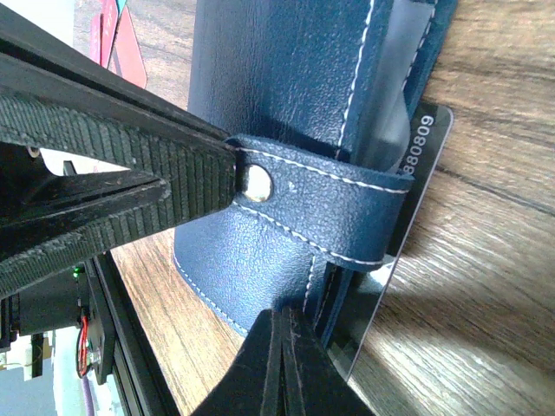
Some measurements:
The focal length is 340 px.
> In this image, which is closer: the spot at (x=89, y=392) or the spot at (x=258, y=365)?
The spot at (x=258, y=365)
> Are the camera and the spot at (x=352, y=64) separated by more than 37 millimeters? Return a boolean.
True
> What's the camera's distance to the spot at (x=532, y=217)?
About 59 millimeters
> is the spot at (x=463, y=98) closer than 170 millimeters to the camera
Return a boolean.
True
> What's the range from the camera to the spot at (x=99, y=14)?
About 323 millimeters
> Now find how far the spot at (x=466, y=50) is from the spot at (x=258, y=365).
About 74 millimeters
